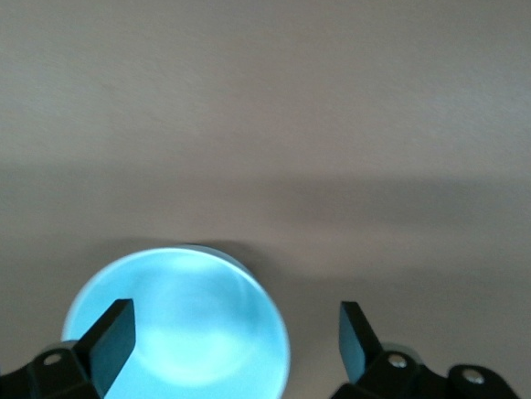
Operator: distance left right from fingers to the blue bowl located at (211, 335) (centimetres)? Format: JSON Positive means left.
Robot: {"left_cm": 2.2}
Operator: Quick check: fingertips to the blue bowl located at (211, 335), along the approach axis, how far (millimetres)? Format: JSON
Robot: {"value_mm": 59}
